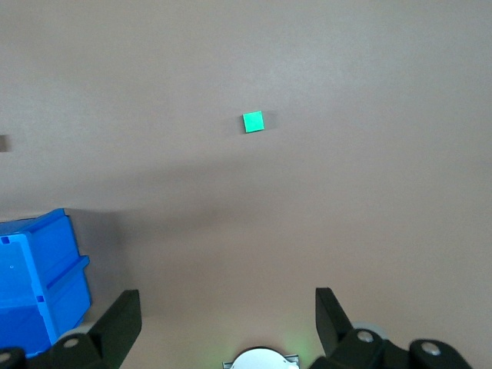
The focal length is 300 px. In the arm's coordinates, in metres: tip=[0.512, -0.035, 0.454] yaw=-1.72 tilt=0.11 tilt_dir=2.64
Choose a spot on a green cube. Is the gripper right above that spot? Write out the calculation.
Green cube: at (254, 121)
Spot straight below the gripper: (248, 165)
Error right in the picture ≈ 0.012 m
Error up in the picture ≈ 0.090 m
Picture right, in the arm's axes = (cos(yaw), sin(yaw)) = (cos(-1.72), sin(-1.72)) = (-0.149, -0.989)
Picture up, in the arm's axes = (-sin(yaw), cos(yaw)) = (0.989, -0.149)
Move = error right × picture right + error up × picture up = 0.012 × (-0.149, -0.989) + 0.090 × (0.989, -0.149) = (0.087, -0.025) m
Target = tip + move = (0.512, -0.035) + (0.087, -0.025) = (0.599, -0.060) m
Length of the move = √(0.087² + (-0.025)²) = 0.091 m
Lined up (within 0.02 m)? 0.091 ≥ 0.02, so no
